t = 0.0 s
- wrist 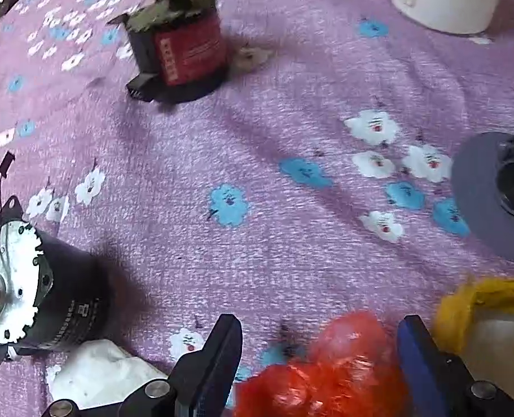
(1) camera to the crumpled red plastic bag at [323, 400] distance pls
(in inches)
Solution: 3.9 in.
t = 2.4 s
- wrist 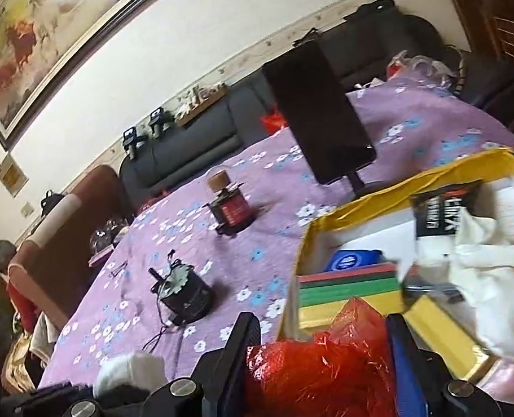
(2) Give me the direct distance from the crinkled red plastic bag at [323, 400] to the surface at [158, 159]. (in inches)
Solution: 72.9 in.
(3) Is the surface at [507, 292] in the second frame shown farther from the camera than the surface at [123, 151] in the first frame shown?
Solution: No.
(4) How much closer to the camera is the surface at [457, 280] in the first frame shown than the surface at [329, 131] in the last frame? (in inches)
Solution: 9.4 in.
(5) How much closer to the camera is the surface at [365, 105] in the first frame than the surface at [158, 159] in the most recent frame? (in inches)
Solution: 64.6 in.
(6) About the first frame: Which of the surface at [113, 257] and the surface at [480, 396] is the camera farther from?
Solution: The surface at [113, 257].
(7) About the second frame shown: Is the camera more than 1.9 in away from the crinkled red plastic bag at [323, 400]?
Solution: Yes.
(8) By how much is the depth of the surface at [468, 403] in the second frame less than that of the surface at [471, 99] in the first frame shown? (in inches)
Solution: 4.6 in.
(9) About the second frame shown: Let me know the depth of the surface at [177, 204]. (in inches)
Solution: 34.8 in.
